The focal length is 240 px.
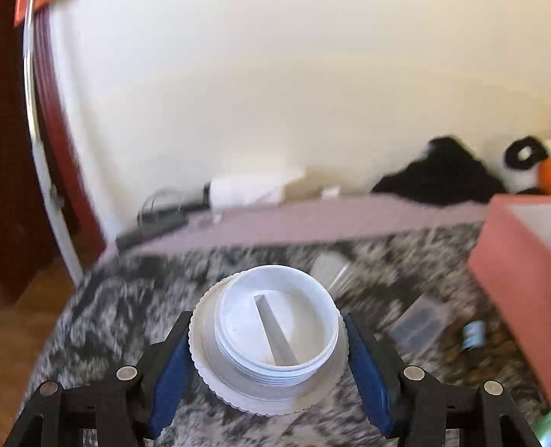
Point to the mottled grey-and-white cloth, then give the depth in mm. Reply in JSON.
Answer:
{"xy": [127, 318], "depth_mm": 326}

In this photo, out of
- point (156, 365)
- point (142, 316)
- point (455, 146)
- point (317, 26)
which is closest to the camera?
point (156, 365)

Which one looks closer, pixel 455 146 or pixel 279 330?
pixel 279 330

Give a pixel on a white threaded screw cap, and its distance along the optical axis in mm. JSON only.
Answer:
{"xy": [269, 338], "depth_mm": 94}

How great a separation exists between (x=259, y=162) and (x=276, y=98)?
159 mm

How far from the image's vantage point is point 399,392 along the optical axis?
0.063m

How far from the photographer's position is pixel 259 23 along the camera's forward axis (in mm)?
456

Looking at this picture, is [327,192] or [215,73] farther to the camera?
[327,192]

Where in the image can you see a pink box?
[524,272]

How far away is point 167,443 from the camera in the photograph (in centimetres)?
18.2

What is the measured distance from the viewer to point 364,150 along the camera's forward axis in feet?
2.002

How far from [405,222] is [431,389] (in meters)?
0.483

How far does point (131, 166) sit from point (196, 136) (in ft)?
0.663

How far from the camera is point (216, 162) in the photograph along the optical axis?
2.044 feet

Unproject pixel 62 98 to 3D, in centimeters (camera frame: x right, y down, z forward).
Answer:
(-58.2, -35.5, 49.5)

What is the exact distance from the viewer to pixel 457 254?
38.7 cm

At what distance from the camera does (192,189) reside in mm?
657

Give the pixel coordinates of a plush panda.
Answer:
(539, 165)

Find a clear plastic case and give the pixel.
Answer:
(420, 322)

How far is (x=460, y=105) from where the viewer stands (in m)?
0.529

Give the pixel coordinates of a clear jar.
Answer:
(332,272)

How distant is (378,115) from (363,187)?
0.193 m

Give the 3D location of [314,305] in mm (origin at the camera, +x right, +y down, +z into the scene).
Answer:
(16, 33, 102)
